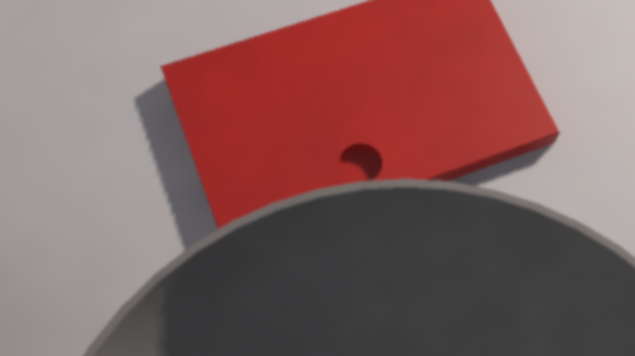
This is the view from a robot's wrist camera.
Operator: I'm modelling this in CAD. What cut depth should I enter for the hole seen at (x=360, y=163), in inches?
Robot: 0.2
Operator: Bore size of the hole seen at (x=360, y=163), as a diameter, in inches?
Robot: 0.8
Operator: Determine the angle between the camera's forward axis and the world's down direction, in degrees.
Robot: 25
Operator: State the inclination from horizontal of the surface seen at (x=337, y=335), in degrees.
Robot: 52
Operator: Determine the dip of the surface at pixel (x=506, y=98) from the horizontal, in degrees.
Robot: 0
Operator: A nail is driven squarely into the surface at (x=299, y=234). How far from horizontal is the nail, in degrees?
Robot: 18
